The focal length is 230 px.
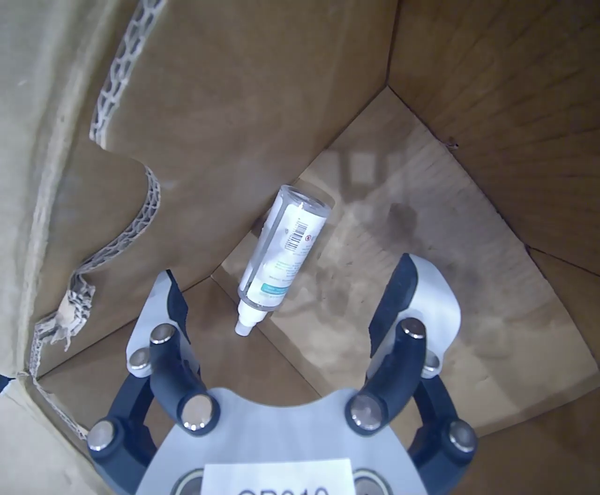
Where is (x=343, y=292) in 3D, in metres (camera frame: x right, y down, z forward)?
(0.043, 0.040, 0.198)

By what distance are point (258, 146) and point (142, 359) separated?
0.298 feet

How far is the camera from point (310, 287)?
0.205 m

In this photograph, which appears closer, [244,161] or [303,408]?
[303,408]

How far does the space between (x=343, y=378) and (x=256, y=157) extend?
0.705 ft

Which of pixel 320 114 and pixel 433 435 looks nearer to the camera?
pixel 433 435

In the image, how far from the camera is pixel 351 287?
0.194 m

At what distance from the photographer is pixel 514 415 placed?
17.9 cm

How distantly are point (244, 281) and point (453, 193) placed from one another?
0.529 feet

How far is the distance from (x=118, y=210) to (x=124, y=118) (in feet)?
0.114

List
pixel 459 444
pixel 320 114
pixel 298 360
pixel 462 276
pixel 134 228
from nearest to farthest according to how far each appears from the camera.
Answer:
pixel 459 444, pixel 134 228, pixel 320 114, pixel 462 276, pixel 298 360

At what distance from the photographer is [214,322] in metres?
0.200

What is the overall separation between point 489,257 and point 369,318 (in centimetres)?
10.1

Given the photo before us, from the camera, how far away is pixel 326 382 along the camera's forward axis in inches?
8.86

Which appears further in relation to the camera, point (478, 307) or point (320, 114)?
point (478, 307)

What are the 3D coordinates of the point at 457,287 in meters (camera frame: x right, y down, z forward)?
(0.123, 0.030, 0.167)

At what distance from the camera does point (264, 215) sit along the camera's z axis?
0.190 metres

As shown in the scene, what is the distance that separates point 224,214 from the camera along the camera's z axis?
12.9cm

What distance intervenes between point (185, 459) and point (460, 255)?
18.6 cm

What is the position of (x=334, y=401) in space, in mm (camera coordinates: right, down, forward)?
(11, 42, 62)

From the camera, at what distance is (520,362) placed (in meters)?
0.168

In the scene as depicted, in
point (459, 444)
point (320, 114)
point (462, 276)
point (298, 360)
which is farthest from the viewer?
point (298, 360)

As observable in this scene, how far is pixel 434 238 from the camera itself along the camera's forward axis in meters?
0.161
